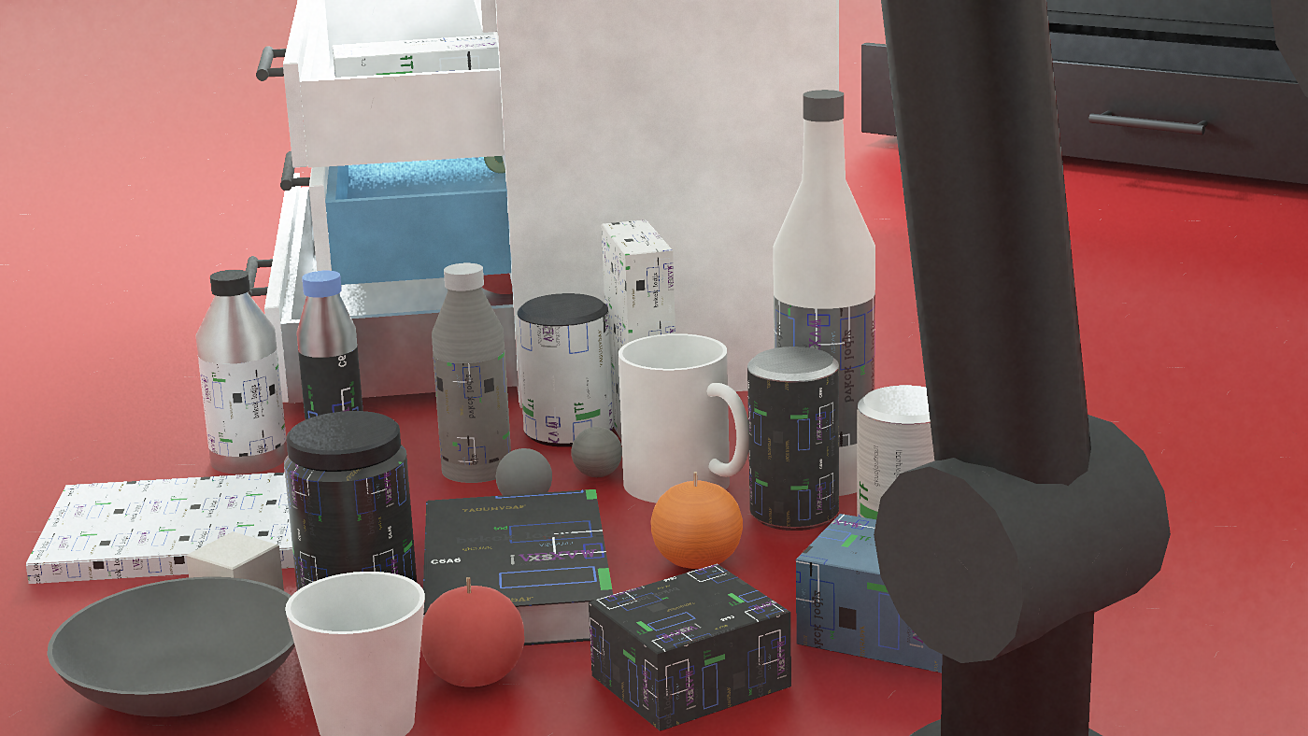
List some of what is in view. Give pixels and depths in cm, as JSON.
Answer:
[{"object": "box", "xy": [689, 645], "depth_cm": 118.5}]

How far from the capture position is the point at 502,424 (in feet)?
5.103

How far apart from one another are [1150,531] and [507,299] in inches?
40.33

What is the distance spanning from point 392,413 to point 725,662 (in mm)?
586

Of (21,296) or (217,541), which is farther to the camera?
(21,296)

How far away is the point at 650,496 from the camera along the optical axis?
151.0 centimetres

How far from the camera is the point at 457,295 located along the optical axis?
59.93 inches

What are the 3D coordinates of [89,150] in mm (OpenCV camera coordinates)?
(-755, -290, 2666)

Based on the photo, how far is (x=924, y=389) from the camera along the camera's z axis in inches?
54.12

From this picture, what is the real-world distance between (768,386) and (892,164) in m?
1.090

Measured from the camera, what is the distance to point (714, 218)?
1674 millimetres

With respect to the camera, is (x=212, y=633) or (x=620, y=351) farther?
(x=620, y=351)

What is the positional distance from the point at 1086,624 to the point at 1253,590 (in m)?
0.370

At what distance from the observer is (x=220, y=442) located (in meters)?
1.585

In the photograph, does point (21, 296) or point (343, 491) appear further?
point (21, 296)

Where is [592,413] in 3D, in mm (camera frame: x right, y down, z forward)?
(-50, 37, 1615)

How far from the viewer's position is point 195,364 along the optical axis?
1.841m

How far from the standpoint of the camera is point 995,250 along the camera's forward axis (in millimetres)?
959
